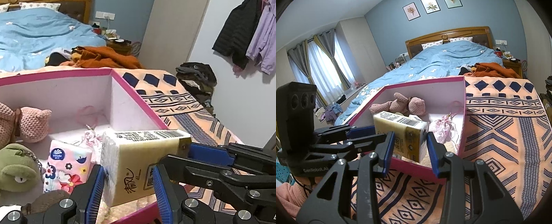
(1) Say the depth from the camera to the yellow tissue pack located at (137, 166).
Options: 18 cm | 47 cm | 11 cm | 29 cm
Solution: 11 cm
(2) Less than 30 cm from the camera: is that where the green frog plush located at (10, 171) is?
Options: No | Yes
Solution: Yes
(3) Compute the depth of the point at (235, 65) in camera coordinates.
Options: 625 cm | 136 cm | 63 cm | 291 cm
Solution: 136 cm
